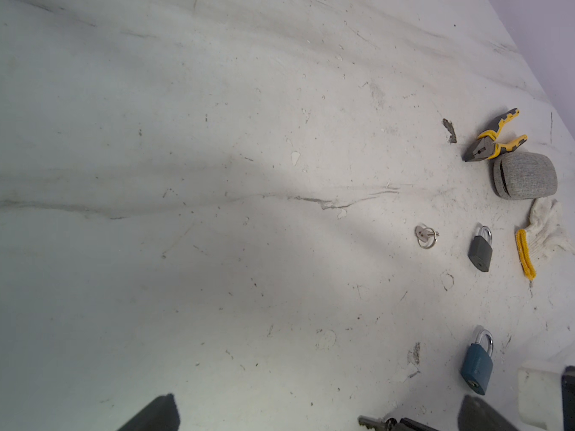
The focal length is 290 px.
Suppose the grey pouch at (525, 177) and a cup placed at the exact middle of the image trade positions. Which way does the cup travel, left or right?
right
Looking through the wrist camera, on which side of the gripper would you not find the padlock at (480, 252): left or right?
left
